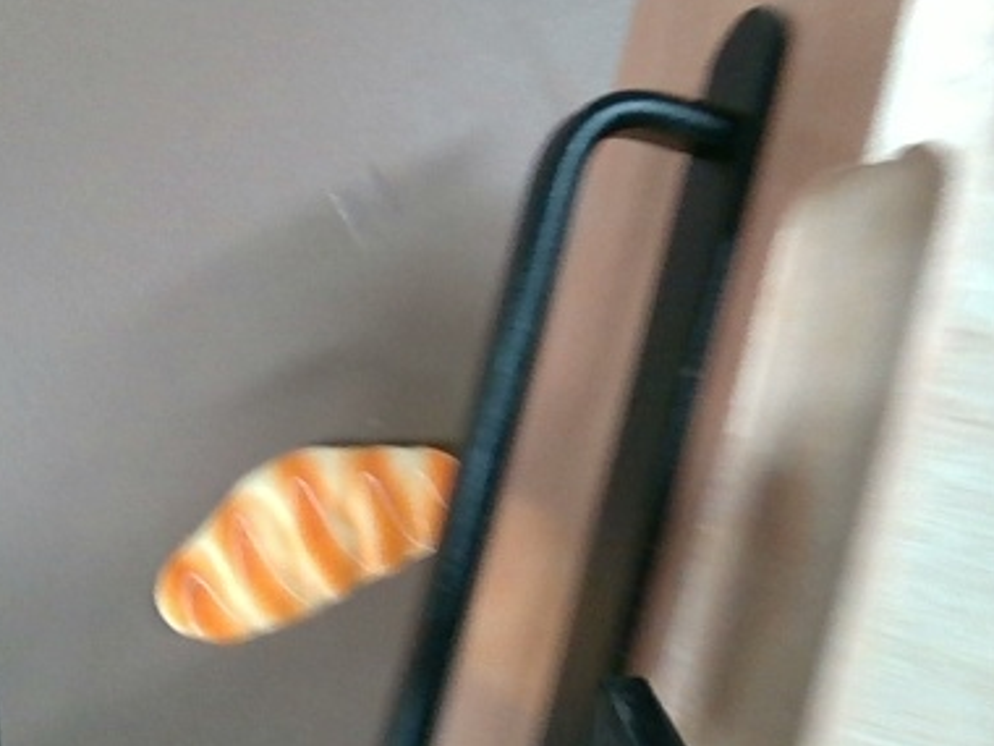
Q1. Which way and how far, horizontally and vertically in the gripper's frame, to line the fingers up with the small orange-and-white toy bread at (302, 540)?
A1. 11 mm to the left / 69 mm down

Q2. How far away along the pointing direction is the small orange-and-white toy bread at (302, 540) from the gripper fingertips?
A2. 225 mm

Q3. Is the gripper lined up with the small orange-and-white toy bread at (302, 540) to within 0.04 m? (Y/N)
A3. N

